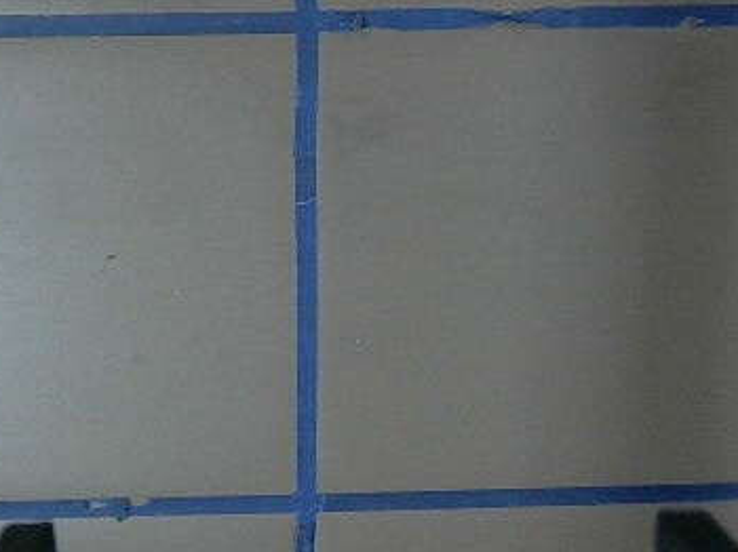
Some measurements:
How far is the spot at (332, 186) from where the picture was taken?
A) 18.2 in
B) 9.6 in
A
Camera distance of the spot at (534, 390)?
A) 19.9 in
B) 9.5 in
A
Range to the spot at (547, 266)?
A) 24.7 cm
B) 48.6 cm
B
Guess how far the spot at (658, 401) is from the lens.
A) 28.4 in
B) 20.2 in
B
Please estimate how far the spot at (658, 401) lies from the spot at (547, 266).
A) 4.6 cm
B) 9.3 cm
B
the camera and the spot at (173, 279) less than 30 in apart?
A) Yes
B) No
A
